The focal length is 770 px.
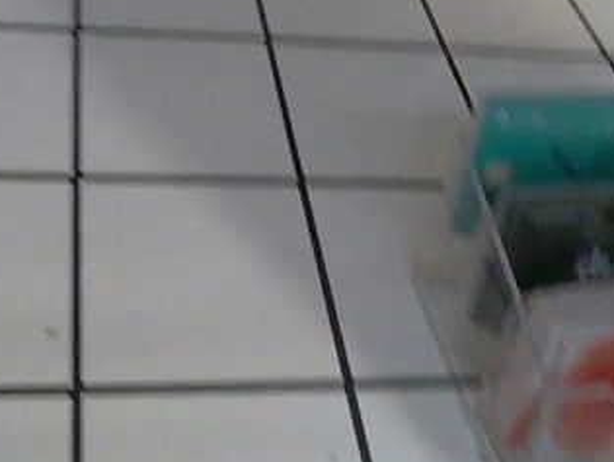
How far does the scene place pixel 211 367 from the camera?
280 mm

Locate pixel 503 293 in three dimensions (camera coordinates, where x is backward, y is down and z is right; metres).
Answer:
(-0.280, 0.022, 0.067)

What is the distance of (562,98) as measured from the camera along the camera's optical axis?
0.959ft

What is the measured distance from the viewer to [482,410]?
0.29 m

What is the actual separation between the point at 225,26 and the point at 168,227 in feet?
0.46

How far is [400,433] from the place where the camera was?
0.28 metres

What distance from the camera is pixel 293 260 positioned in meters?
0.32

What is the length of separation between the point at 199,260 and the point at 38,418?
0.09 m

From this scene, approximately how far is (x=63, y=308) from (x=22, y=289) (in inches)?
0.70

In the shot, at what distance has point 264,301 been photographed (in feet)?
1.00

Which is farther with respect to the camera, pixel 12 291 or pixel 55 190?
pixel 55 190

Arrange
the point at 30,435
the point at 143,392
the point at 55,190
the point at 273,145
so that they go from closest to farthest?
the point at 30,435 → the point at 143,392 → the point at 55,190 → the point at 273,145

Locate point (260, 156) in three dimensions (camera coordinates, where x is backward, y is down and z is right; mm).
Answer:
(-354, -34, -22)

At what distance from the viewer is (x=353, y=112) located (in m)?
0.39

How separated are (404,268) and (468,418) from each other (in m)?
0.07

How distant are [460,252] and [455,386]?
51 millimetres

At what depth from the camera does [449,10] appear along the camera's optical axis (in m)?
0.46

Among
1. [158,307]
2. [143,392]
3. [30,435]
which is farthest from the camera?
[158,307]

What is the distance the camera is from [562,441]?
10.82 inches

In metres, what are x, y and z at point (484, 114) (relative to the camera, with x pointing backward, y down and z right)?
(-0.287, -0.042, 0.062)

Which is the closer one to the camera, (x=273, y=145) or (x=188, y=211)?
(x=188, y=211)

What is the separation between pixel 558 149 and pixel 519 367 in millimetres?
85
